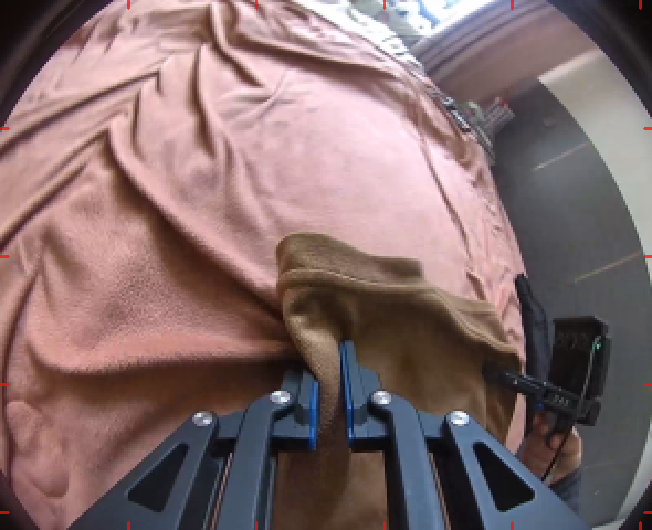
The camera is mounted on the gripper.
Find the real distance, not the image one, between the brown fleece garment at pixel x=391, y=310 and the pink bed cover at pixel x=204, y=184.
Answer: 12.9 cm.
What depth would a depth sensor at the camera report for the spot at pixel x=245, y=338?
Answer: 11.8 cm.
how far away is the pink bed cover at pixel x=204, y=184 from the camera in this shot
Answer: 12.8 cm.
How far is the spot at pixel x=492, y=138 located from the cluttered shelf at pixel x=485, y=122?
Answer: 17.4 cm.
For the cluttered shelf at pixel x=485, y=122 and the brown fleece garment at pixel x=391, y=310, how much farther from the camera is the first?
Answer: 100.1 cm.
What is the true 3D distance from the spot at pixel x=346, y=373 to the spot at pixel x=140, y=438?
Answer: 9.7 cm.
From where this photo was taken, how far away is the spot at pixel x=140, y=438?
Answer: 7.1 cm.
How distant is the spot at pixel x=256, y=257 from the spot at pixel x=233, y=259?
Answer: 1.5 cm.
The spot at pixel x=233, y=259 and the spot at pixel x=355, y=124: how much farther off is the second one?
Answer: 13.4 cm.
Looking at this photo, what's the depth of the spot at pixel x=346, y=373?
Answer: 9.5 cm.
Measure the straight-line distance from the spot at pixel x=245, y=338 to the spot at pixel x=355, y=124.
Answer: 26.7 cm.
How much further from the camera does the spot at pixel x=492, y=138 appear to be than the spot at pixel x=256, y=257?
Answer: 110.9 cm.
